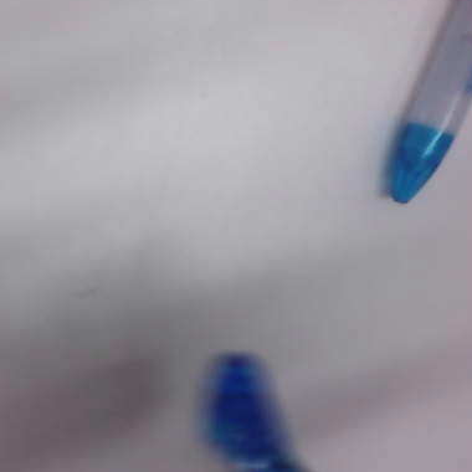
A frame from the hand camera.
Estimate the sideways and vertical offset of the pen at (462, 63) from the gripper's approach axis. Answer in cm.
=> It's 7.4 cm to the right and 5.0 cm up.
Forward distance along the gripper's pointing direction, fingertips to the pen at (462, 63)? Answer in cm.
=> It's 5.9 cm.
